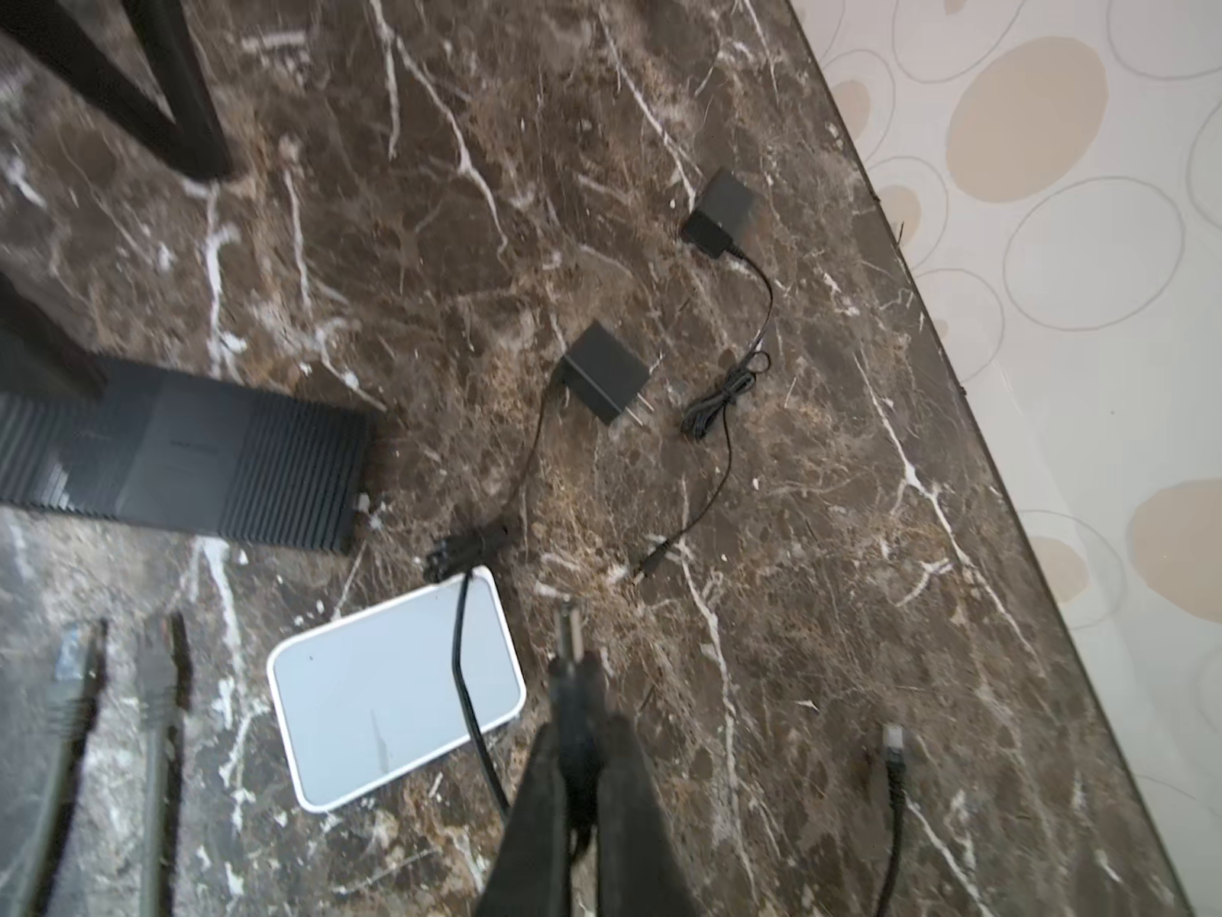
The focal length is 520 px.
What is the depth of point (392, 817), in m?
0.243
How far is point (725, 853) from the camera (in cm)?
29.2
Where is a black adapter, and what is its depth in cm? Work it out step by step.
Pixel: (719, 221)
Edges: (702, 250), (743, 184)
Size in the image = √((743 - 702)² + (250 - 184)²) = 78 px
Physical size ≈ 5.5 cm
Distance = focal length · physical size / size in the image = 520 · 5.5 / 78 = 36.7 cm
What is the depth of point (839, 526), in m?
0.375
